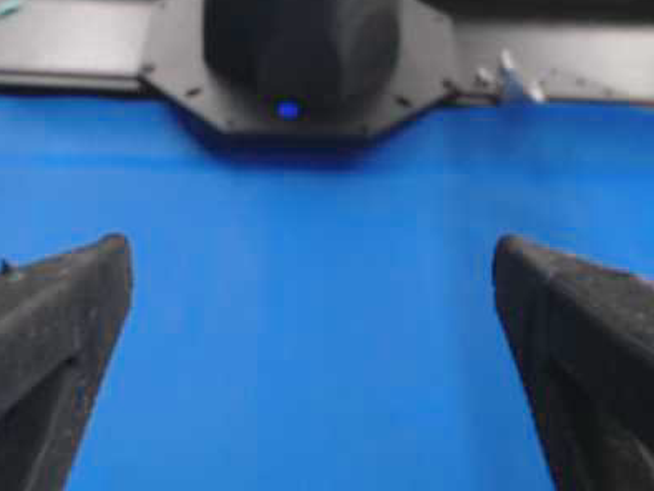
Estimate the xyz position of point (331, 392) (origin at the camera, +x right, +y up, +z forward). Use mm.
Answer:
(2, -69, 497)

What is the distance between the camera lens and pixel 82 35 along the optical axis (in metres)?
0.700

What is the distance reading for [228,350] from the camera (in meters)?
0.511

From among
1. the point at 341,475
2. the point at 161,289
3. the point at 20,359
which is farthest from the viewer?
the point at 161,289

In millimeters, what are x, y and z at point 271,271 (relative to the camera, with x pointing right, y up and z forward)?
(-29, -13, 552)

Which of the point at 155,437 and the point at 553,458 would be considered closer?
the point at 553,458

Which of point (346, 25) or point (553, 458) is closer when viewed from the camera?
point (553, 458)

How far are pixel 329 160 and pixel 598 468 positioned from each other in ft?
1.613

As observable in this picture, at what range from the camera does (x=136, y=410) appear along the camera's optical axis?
1.582 feet

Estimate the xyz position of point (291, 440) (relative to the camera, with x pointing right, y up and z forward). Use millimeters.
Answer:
(-16, -88, 476)

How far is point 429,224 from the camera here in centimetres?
58.4

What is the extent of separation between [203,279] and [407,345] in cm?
11.0

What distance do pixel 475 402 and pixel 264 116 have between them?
21.0 centimetres

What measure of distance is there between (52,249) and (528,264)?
44.1 centimetres

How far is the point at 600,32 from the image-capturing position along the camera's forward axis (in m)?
0.739

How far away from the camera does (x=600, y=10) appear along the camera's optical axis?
0.761m

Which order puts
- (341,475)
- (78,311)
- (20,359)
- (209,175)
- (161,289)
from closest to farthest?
1. (20,359)
2. (78,311)
3. (341,475)
4. (161,289)
5. (209,175)

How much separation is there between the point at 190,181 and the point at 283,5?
11.1 cm

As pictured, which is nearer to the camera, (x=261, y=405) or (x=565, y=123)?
(x=261, y=405)

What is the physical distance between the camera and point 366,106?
2.021 feet

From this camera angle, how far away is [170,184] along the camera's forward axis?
592mm

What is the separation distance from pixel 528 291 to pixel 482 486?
0.338 metres

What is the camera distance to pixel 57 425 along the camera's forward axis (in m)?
0.138
